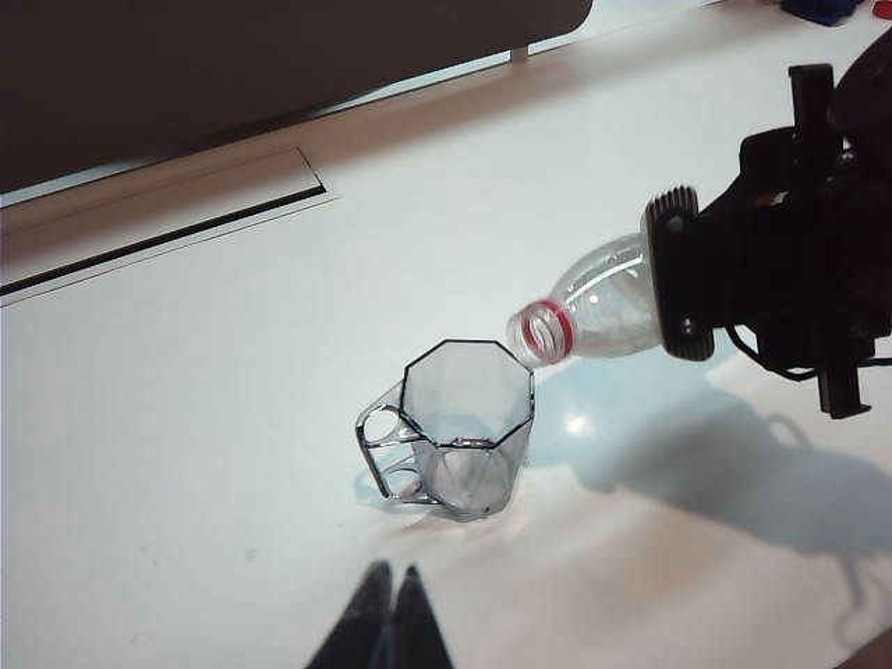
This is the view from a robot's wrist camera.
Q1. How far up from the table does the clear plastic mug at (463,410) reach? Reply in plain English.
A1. It's 103 mm tall.

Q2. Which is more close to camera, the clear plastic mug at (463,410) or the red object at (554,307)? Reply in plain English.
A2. The red object is closer to the camera.

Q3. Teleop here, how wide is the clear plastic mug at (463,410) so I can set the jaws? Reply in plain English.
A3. I'd say 91 mm.

